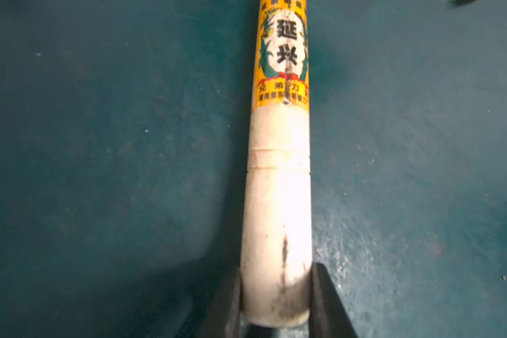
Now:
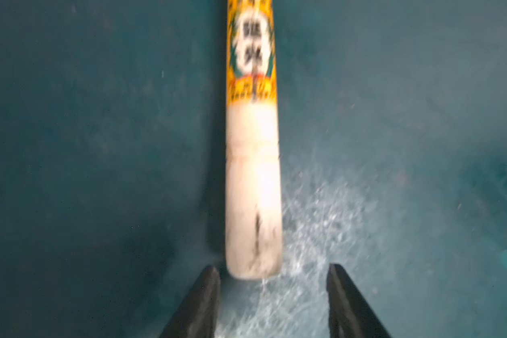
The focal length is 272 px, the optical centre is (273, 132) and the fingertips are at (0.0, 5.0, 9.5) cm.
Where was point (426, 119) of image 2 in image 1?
[452, 172]
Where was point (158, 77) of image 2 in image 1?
[141, 134]
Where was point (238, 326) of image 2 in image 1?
out of view
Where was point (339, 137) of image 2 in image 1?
[360, 199]
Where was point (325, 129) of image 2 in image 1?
[344, 191]
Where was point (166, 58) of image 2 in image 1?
[151, 111]
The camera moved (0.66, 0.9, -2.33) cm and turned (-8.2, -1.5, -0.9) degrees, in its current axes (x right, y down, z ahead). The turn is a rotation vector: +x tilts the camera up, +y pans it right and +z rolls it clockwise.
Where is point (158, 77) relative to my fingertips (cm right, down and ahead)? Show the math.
In image 1: (141, 134)
Lens distortion: small, but non-square pixels can throw off triangulation
Estimated depth ≈ 12.1 cm
Right of the camera = (x - centre x) * depth / focal length = (158 - 273) * 12.1 / 272 = -5.1 cm
Down from the camera = (y - centre y) * depth / focal length = (77 - 132) * 12.1 / 272 = -2.4 cm
From the fingertips = (right, down, depth) - fingertips = (-5.1, -2.4, 12.1) - (0.0, 5.0, 9.5) = (-5.1, -7.4, 2.6) cm
Between the fingers? no
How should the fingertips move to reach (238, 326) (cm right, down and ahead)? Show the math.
In image 1: out of view, so can't triangulate
Estimated depth ≈ 11.9 cm
Right of the camera ≈ -1.6 cm
Down from the camera ≈ 7.9 cm
From the fingertips = (right, down, depth) - fingertips = (-1.6, 7.9, 11.9) - (0.0, 5.0, 9.5) = (-1.6, 2.9, 2.4) cm
Between the fingers? no
